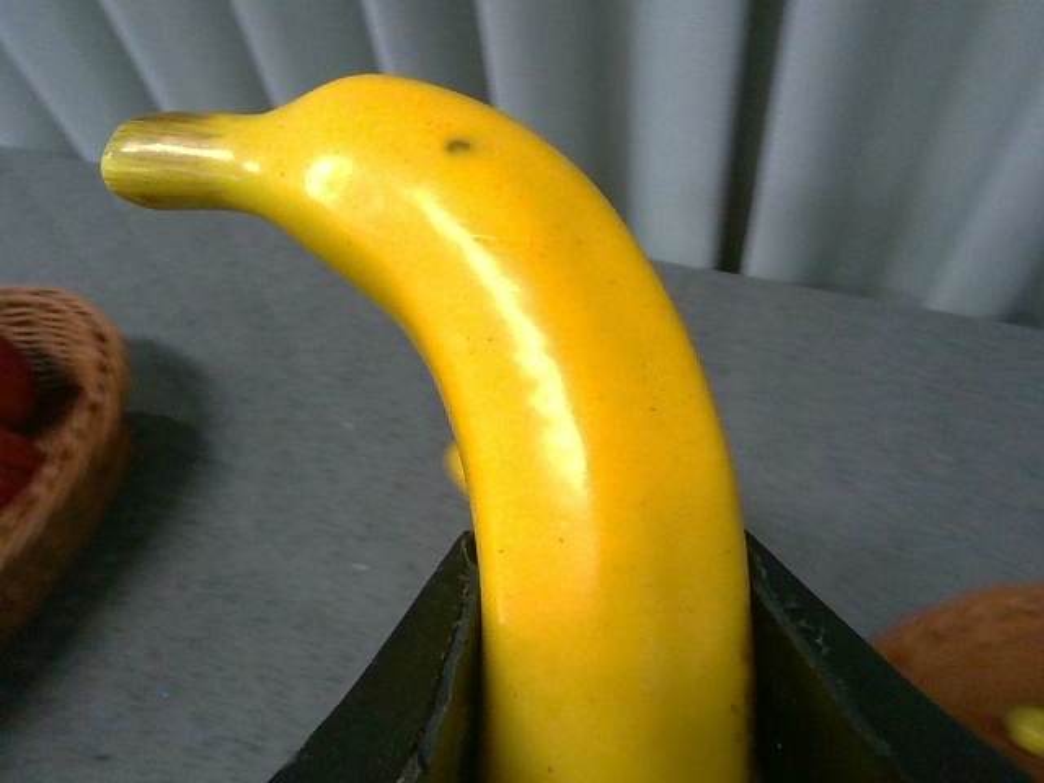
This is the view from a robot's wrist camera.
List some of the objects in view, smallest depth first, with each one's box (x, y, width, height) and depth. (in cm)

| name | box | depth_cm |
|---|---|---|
| brown bowl | [876, 582, 168, 199] | 21.3 |
| red apple | [0, 426, 44, 81] | 32.1 |
| red apple | [0, 334, 38, 95] | 37.0 |
| gray curtain | [0, 0, 1044, 326] | 37.6 |
| brown wicker basket | [0, 287, 129, 362] | 38.3 |

